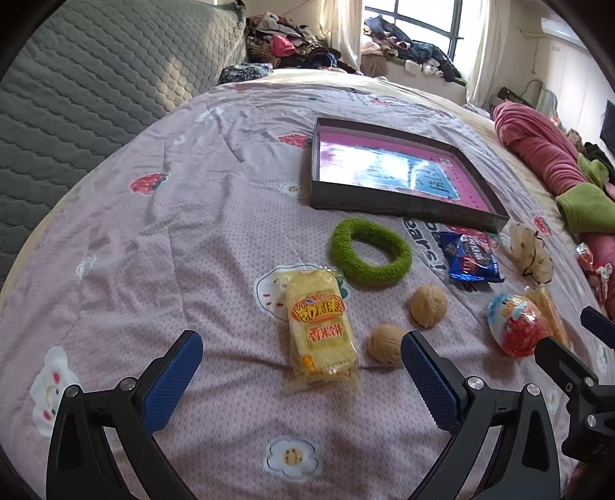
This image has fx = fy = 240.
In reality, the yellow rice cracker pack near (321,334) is 4 cm wide.
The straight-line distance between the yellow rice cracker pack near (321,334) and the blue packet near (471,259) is 18 cm.
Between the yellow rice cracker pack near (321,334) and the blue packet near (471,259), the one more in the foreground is the yellow rice cracker pack.
